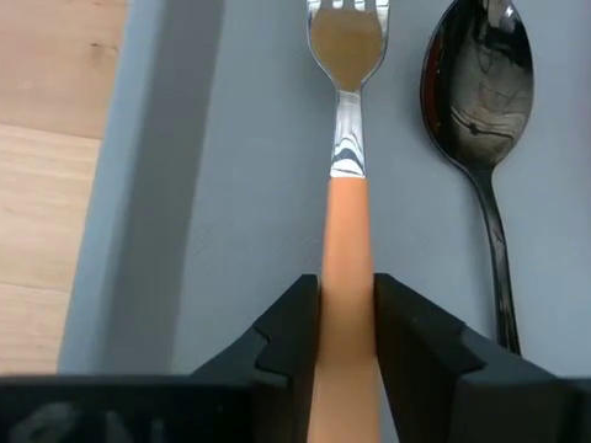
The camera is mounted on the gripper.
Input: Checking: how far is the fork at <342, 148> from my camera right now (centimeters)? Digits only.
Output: 10.6
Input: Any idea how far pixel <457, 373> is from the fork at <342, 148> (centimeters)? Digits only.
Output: 6.5
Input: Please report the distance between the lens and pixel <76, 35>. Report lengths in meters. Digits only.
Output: 0.133
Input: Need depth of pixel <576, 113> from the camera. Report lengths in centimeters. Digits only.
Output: 13.5
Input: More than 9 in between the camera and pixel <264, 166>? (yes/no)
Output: No.
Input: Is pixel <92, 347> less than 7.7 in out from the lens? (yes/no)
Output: Yes.
